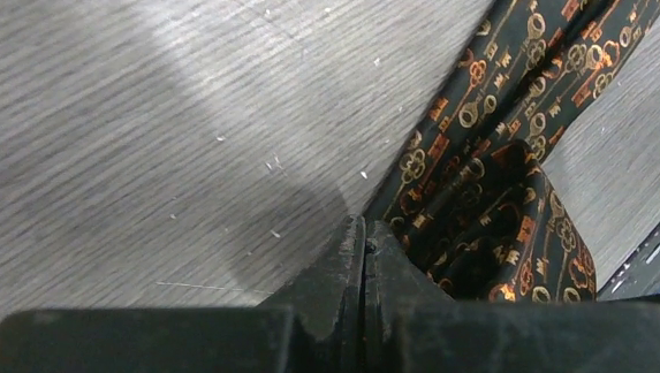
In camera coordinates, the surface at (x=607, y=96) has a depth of 22.6 cm.
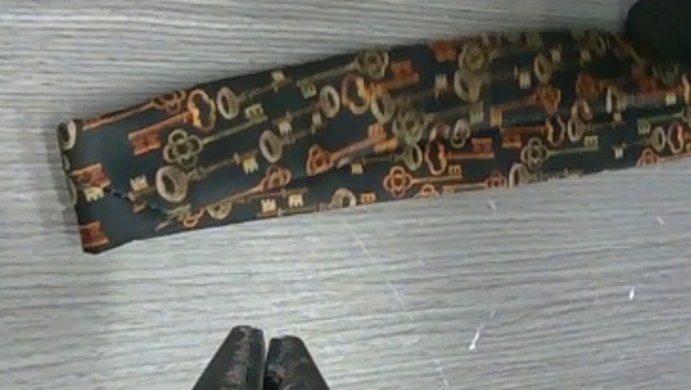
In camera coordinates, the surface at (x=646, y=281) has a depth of 34.5 cm.
